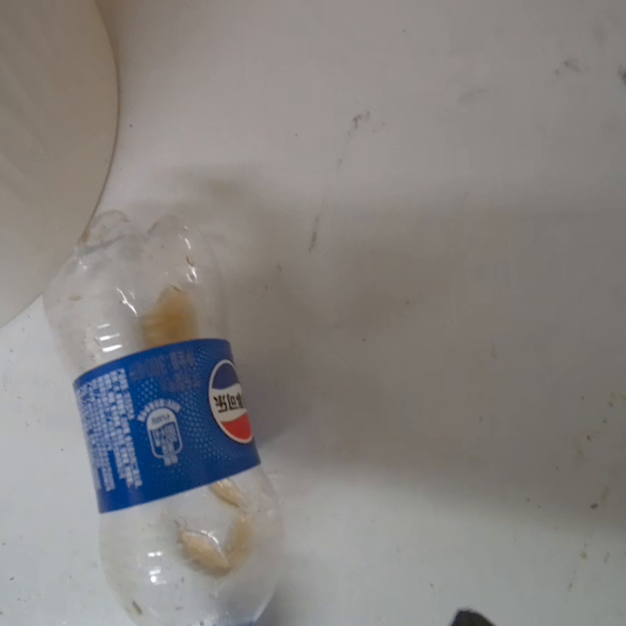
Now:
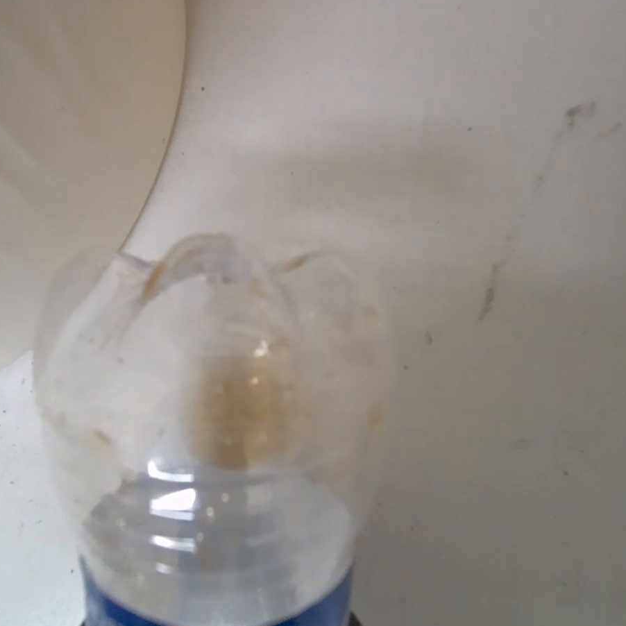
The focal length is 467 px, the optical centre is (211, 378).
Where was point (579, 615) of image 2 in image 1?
[379, 426]
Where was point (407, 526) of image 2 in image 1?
[273, 387]
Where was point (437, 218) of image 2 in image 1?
[280, 193]
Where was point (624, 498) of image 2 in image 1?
[401, 351]
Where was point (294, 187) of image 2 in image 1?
[191, 183]
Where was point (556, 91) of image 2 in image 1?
[346, 107]
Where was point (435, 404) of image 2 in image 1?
[286, 308]
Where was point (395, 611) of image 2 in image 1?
[269, 442]
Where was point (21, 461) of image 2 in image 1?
[24, 382]
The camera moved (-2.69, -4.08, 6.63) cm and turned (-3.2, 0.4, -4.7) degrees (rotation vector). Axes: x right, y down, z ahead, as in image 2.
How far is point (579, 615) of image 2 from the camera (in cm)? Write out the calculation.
Same point in image 1: (379, 426)
Lens distortion: small, but non-square pixels can throw off triangulation
Depth by eye ≈ 11.2 cm
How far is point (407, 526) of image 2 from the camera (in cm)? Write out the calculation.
Same point in image 1: (273, 387)
Lens distortion: small, but non-square pixels can throw off triangulation
Depth by eye ≈ 12.1 cm
